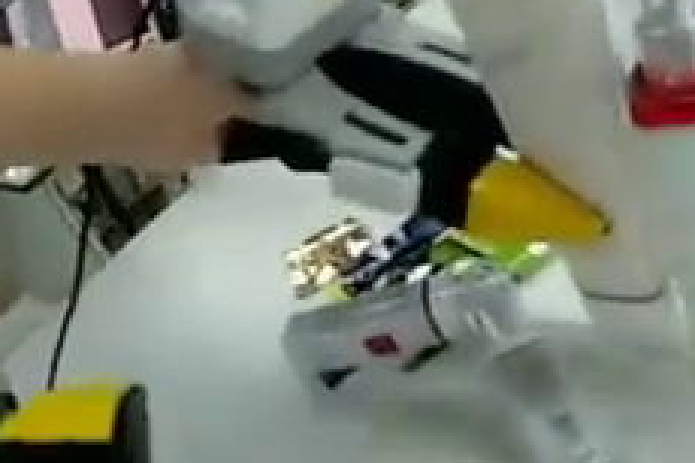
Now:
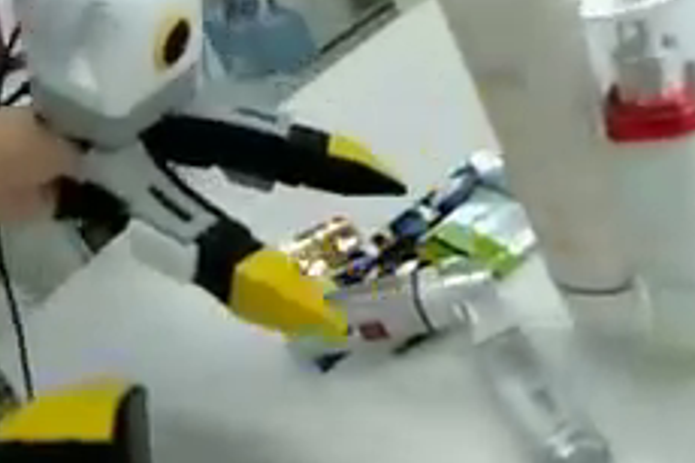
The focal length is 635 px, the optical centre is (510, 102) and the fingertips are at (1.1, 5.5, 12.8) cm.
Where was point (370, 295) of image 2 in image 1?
[379, 304]
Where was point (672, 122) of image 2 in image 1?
out of view
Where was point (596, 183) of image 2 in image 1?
[622, 175]
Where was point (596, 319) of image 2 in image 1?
[626, 329]
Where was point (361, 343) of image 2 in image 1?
[369, 358]
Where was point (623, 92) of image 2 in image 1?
[650, 70]
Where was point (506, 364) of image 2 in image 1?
[526, 383]
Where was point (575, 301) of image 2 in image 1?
[602, 309]
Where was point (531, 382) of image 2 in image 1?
[554, 404]
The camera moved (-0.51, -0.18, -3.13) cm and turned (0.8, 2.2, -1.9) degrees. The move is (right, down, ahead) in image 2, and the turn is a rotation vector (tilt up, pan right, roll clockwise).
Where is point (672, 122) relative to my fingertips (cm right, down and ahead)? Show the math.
In image 1: out of view, so can't triangulate
Estimated depth ≈ 20.5 cm
Right of the camera = (x - centre x) × depth / focal length = (672 - 510) × 20.5 / 635 = 5.2 cm
Down from the camera = (y - centre y) × depth / focal length = (122 - 102) × 20.5 / 635 = 0.6 cm
From the fingertips = (right, down, depth) - fingertips = (5.2, 0.6, 20.5) - (1.1, 5.5, 12.8) = (4.1, -4.9, 7.7) cm
If I closed now, would that point be between the fingertips? no
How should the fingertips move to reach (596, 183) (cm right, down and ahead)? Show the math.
In image 1: (622, 175)
Lens distortion: small
With the camera's turn undone = (622, 175) rotated by (-0.8, -2.2, 1.9) degrees = (595, 187)
Disparity in y = 187 - 183 = 4 px, too small to triangulate
Estimated depth ≈ 24.9 cm
Right of the camera = (x - centre x) × depth / focal length = (596 - 510) × 24.9 / 635 = 3.4 cm
Down from the camera = (y - centre y) × depth / focal length = (183 - 102) × 24.9 / 635 = 3.2 cm
From the fingertips = (right, down, depth) - fingertips = (3.4, 3.2, 24.9) - (1.1, 5.5, 12.8) = (2.3, -2.3, 12.1) cm
If I closed now, would that point be between the fingertips? no
